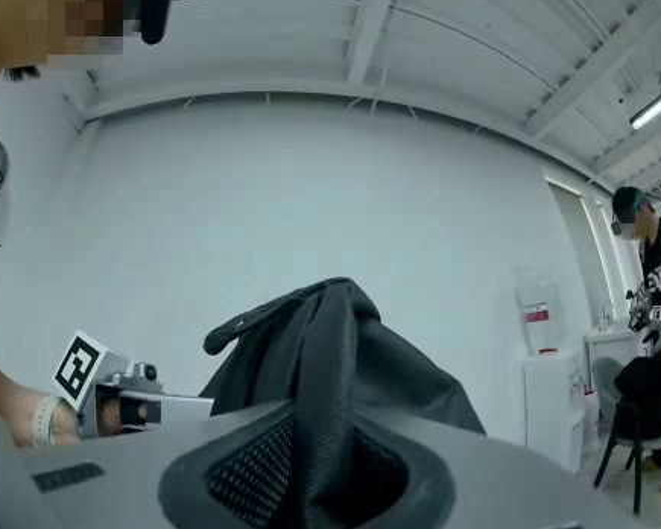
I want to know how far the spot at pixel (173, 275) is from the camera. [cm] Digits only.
89.4
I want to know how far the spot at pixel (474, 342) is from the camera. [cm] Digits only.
108.8
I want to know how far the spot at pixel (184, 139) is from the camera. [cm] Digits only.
114.2
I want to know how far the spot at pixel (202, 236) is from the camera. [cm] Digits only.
98.2
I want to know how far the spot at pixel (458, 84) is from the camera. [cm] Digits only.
142.9
